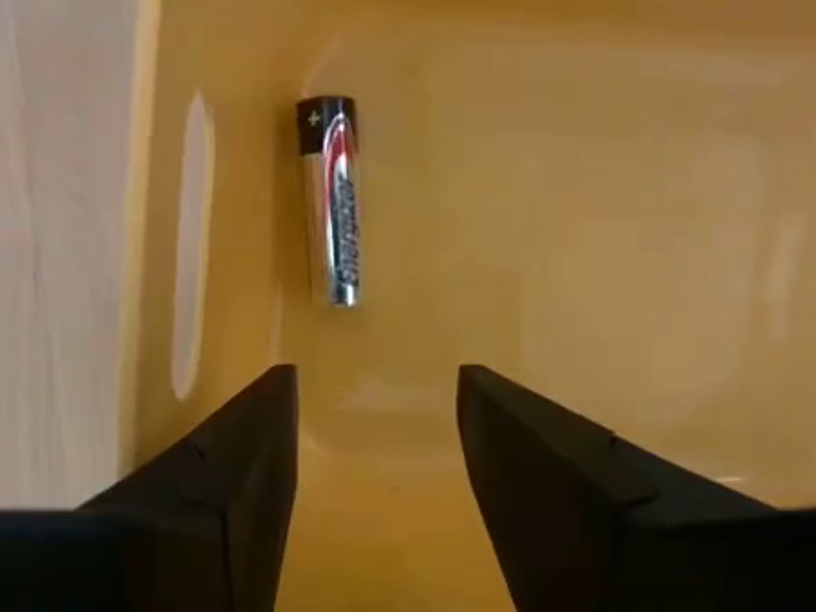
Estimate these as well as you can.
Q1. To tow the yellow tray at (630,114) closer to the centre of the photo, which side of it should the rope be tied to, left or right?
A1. Left

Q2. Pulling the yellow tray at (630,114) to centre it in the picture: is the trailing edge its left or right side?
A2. Right

